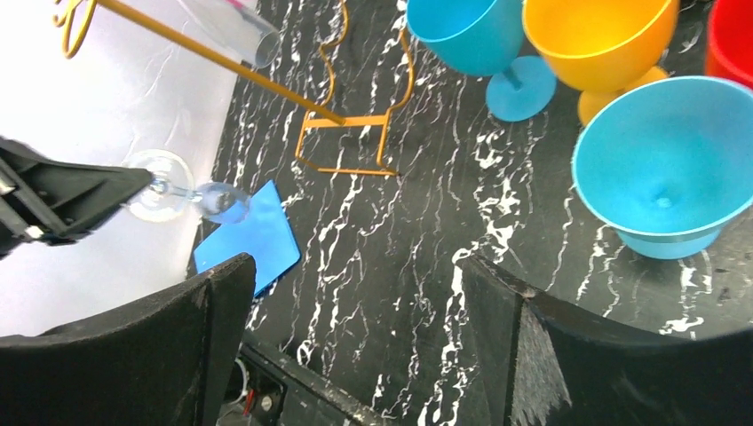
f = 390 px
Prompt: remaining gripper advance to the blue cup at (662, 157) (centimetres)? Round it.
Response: About 11 centimetres

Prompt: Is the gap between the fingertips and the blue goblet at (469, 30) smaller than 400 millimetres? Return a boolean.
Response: True

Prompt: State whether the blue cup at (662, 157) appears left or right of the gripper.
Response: Right

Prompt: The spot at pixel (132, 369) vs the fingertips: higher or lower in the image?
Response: Lower

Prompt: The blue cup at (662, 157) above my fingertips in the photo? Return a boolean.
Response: True

